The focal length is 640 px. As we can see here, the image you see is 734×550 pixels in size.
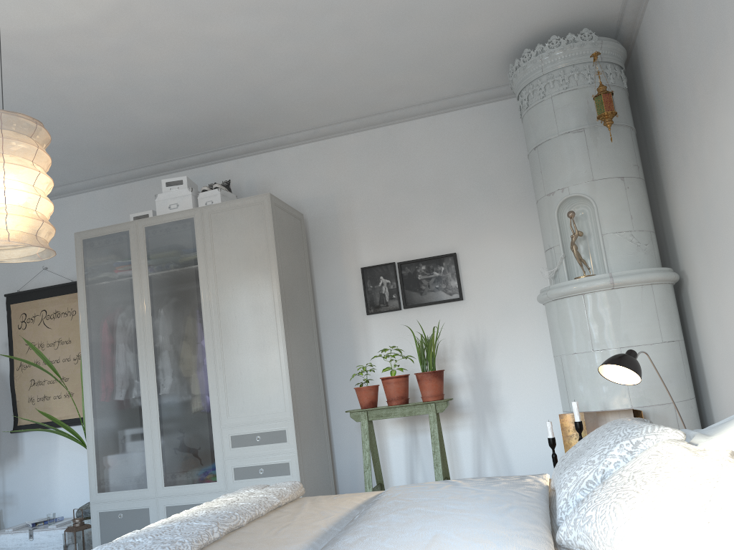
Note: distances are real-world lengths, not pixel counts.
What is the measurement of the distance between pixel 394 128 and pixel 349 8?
4.68 feet

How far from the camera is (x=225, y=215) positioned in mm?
4044

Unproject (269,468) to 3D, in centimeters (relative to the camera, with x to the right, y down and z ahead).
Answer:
(-58, 108, 378)

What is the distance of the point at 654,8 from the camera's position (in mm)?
3311

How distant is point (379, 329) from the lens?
14.7 ft

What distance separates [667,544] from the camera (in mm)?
1012

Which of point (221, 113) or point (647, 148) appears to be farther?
point (221, 113)

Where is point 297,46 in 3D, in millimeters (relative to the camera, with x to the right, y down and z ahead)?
(-389, -1338, 3534)

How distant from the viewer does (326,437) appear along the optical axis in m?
4.29

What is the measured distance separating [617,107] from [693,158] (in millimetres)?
694

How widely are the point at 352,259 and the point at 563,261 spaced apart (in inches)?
61.7

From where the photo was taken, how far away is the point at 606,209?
349cm

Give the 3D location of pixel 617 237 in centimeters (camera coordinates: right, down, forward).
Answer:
(136, -27, 346)

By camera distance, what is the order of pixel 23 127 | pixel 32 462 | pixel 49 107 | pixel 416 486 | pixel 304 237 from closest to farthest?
pixel 416 486 → pixel 23 127 → pixel 49 107 → pixel 304 237 → pixel 32 462

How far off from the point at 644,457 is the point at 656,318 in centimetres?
222

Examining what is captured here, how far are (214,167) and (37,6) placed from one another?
6.82ft

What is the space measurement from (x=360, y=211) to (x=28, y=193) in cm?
253

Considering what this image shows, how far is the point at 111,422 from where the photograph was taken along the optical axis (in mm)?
6463

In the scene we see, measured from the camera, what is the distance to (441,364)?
4.33 m

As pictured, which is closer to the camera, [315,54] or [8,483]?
[315,54]

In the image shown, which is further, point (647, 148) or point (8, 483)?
point (8, 483)

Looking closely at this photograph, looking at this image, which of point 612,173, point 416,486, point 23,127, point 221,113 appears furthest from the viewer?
point 221,113

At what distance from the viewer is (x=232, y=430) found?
3862 mm
